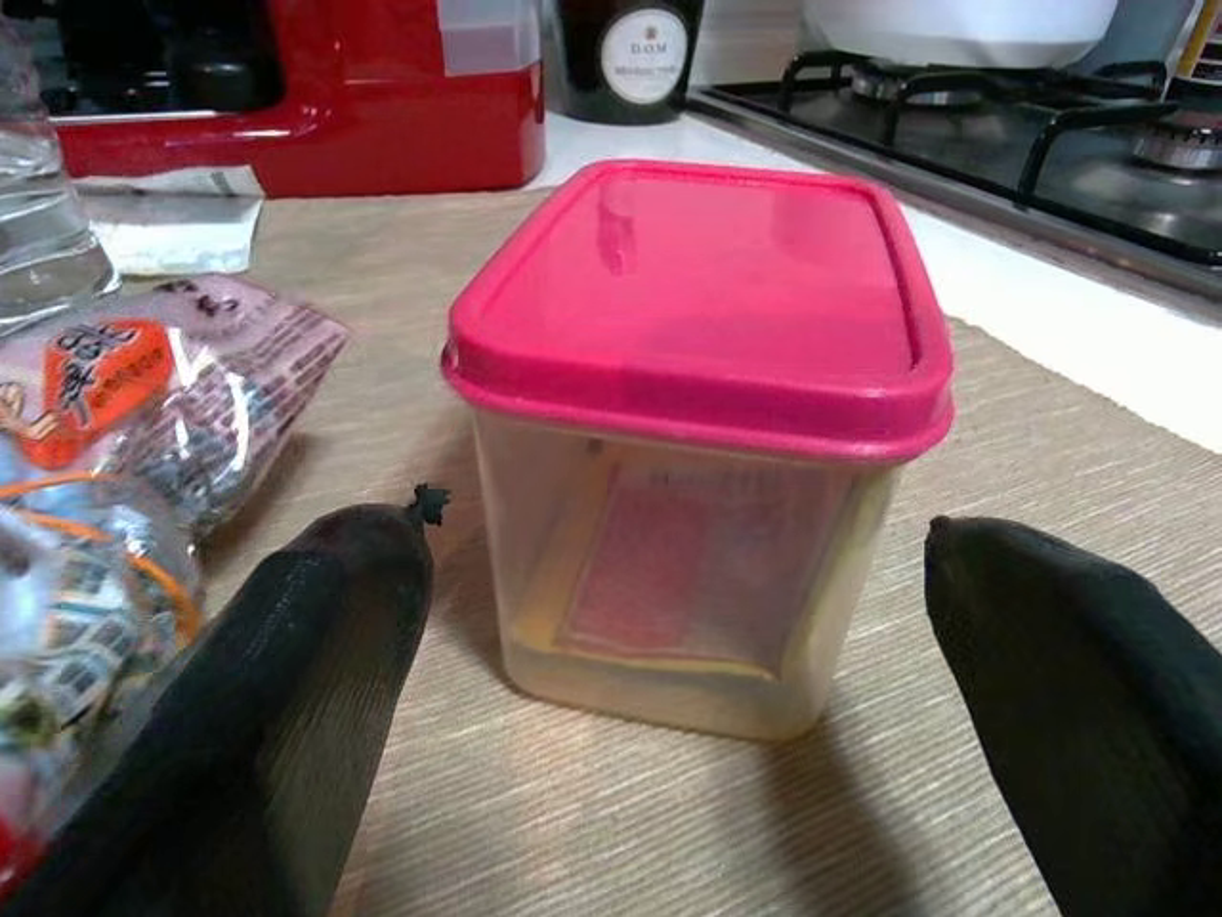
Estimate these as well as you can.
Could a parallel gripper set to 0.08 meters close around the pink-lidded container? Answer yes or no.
yes

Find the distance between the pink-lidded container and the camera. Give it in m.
~0.091 meters

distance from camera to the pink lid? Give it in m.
~0.107 meters

